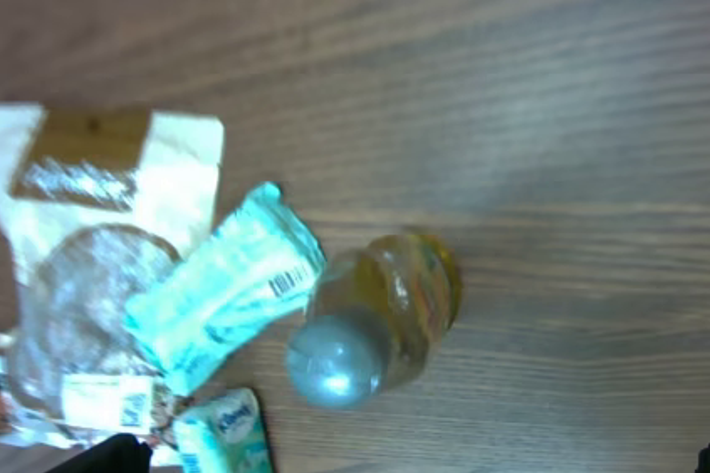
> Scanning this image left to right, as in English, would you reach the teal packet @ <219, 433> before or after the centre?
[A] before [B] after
[A]
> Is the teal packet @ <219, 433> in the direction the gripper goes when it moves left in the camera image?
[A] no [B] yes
[B]
